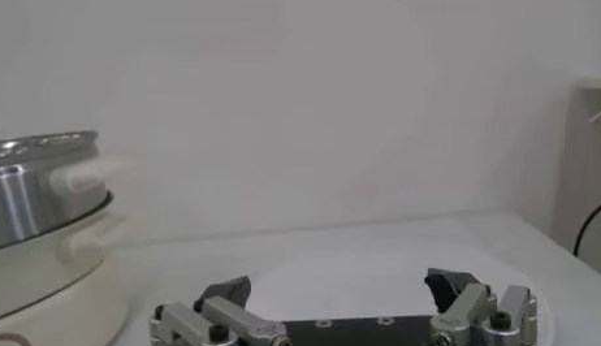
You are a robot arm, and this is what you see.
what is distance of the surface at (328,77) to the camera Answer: It's about 68.5 centimeters away.
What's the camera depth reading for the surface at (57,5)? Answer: Its depth is about 67.7 centimeters.
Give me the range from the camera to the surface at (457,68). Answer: 67.7 centimeters.
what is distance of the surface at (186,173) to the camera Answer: I'd estimate 73.1 centimeters.
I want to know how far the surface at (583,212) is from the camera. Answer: 73.3 centimeters.
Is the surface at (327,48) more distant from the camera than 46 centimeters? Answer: yes
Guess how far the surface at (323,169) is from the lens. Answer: I'd say 72.3 centimeters.
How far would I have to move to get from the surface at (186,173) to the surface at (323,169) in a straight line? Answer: About 22.9 centimeters, straight-line.
